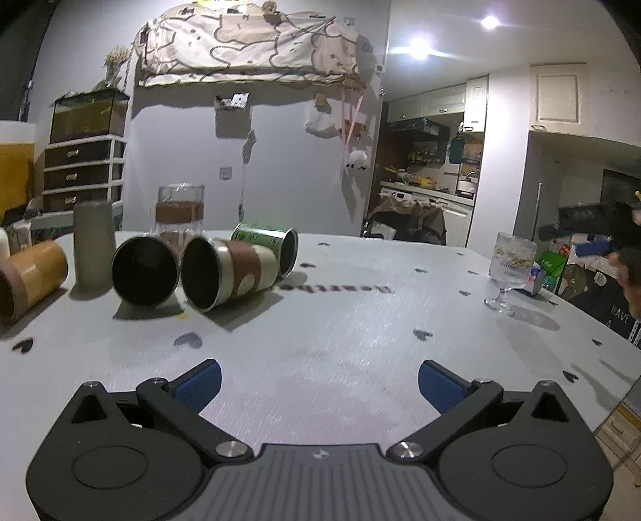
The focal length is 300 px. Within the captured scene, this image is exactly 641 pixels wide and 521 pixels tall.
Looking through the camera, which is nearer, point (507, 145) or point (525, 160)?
point (525, 160)

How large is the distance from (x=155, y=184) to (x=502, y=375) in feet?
4.393

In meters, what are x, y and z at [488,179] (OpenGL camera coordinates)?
(1.217, 0.810, -1.780)

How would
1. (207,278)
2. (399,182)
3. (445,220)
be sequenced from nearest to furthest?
(207,278), (445,220), (399,182)

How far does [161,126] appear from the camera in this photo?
989 millimetres

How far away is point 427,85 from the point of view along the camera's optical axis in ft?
7.237

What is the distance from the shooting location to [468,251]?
0.854 meters

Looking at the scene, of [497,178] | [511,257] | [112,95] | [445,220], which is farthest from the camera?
[445,220]

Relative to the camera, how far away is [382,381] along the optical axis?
0.245 m

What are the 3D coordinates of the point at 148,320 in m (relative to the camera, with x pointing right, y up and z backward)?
(-0.182, -0.030, -0.280)

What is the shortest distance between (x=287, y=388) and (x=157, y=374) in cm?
10.7

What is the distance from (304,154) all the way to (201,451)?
132.1 cm

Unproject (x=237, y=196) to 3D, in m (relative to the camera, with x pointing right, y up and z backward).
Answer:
(-0.355, 0.417, -1.217)

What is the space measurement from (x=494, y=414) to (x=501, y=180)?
213.9cm

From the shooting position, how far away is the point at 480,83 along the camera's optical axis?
164.6cm

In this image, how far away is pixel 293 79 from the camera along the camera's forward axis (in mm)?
1026

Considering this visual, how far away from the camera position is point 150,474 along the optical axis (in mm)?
46

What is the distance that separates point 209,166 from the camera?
1128mm

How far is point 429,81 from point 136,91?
2.425 meters

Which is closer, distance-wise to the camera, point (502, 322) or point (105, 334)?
point (105, 334)

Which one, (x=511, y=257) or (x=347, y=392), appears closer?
(x=347, y=392)

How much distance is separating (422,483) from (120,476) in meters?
0.062

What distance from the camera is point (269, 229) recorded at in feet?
1.382
